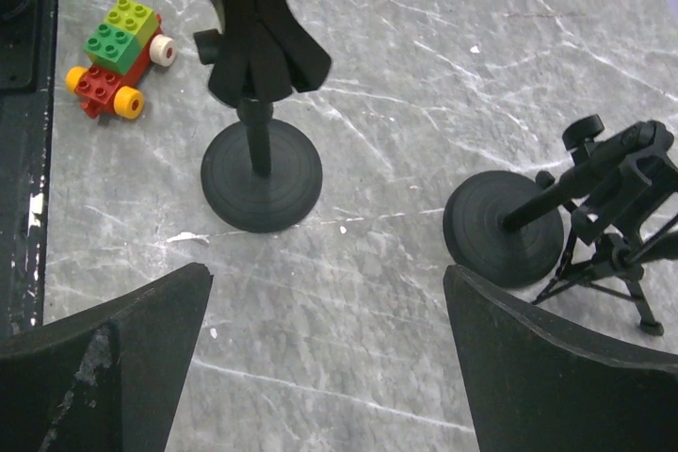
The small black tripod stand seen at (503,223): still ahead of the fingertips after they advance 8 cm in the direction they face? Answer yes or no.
Yes
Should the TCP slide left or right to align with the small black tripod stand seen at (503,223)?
Right
